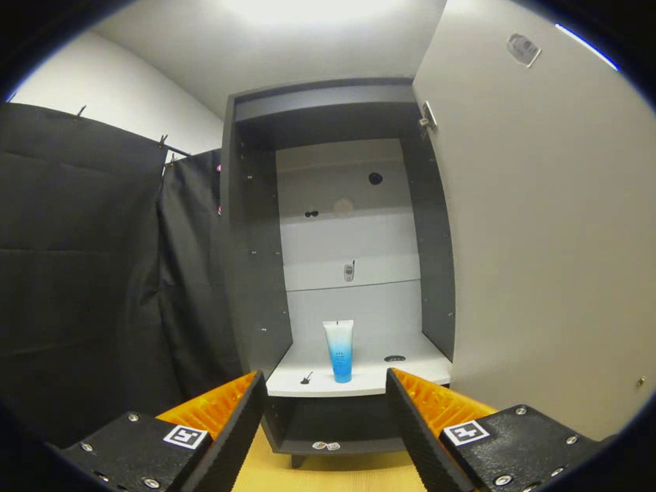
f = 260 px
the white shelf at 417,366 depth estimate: 41 centimeters
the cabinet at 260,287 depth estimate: 47 centimeters
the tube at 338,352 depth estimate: 40 centimeters
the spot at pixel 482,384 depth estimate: 24 centimeters
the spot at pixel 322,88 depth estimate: 42 centimeters
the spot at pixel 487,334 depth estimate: 25 centimeters
